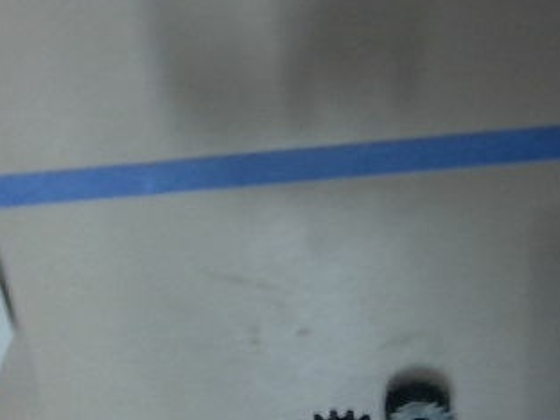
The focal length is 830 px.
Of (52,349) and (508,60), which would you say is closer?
(508,60)

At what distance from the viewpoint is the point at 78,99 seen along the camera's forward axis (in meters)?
0.227

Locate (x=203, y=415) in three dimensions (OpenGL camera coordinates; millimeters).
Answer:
(-24, -65, -265)

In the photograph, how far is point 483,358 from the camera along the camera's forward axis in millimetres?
252

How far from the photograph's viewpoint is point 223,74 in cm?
22.3

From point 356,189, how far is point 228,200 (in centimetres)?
3.6

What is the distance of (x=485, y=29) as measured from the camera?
0.709ft

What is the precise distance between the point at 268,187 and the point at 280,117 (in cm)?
2.1

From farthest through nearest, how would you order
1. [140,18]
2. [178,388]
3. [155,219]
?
[178,388], [155,219], [140,18]

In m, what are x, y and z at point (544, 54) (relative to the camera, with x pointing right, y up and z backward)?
(0.069, 0.041, -0.218)

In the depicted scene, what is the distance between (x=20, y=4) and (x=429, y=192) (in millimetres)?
122

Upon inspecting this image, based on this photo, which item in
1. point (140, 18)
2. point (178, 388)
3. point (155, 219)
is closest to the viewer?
point (140, 18)

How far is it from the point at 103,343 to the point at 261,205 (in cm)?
6.8

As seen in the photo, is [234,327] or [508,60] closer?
[508,60]

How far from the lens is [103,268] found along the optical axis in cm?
24.7

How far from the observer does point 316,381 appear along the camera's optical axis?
259mm

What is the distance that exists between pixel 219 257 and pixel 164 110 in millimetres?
46

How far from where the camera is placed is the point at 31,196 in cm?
23.9

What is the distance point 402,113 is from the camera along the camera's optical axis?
22.5 centimetres

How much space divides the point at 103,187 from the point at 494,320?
12.1 centimetres

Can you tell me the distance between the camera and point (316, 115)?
227 mm

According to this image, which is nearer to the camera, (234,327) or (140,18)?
(140,18)

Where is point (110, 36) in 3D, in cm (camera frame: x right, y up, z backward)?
(-4.5, 4.6, -22.1)
